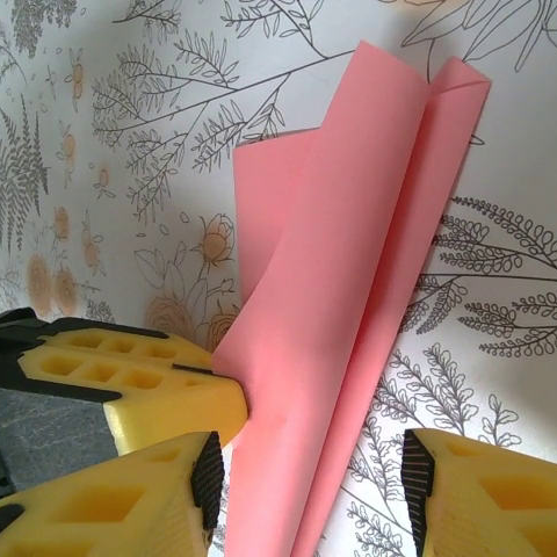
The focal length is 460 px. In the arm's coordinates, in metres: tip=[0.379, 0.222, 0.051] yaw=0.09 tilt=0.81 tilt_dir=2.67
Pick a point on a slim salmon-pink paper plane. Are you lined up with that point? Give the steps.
Slim salmon-pink paper plane: pixel (341, 202)
Spot straight below the gripper: (403, 405)
Offset right in the picture ≈ -0.006 m
Offset up in the picture ≈ 0.053 m
Picture right, in the arm's axes = (cos(yaw), sin(yaw)) = (cos(0.09), sin(0.09)) = (0.996, 0.090)
Picture up, in the arm's axes = (-sin(yaw), cos(yaw)) = (-0.090, 0.996)
Move = offset right × picture right + offset up × picture up = -0.006 × (0.996, 0.090) + 0.053 × (-0.090, 0.996) = (-0.011, 0.052) m
Target = tip + move = (0.379, 0.222) + (-0.011, 0.052) = (0.368, 0.274) m
Distance to move = √((-0.011)² + 0.052²) = 0.053 m
Lined up (within 0.02 m)? 0.053 ≥ 0.02, so no
